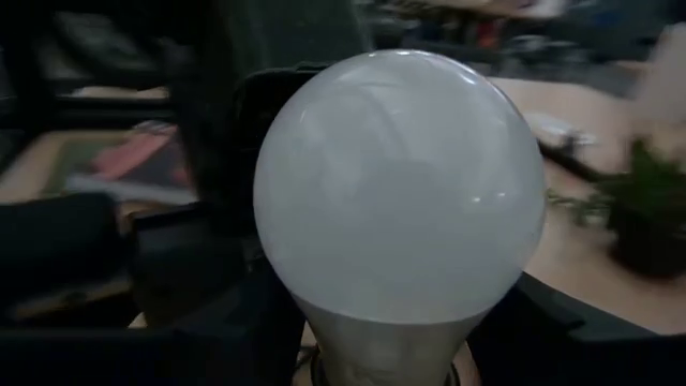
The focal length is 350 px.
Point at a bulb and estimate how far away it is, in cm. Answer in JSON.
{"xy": [399, 188], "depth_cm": 5.6}
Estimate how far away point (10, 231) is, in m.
0.09
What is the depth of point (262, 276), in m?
0.08
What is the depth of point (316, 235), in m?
0.06
